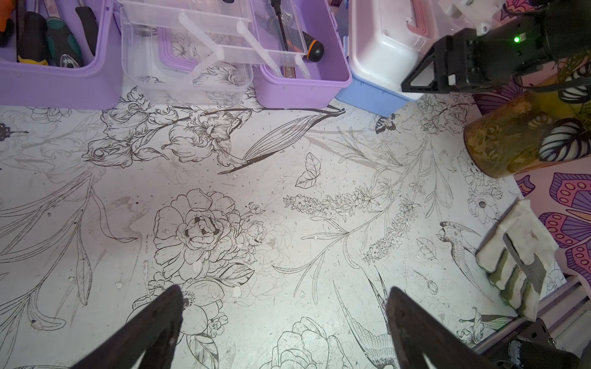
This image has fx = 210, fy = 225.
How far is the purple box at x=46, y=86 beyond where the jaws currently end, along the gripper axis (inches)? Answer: 7.1 inches
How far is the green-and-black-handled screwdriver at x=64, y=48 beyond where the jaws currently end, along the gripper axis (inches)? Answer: 9.7 inches
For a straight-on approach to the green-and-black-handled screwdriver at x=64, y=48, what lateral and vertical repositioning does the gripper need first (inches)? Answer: 11.2 inches left; 4.4 inches up
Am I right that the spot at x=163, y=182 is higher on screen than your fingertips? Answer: yes
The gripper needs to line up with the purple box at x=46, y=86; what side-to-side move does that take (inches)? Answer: 10.3 inches left
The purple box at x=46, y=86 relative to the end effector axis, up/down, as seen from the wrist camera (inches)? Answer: 2.9 inches up
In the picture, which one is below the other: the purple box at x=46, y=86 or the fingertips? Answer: the fingertips
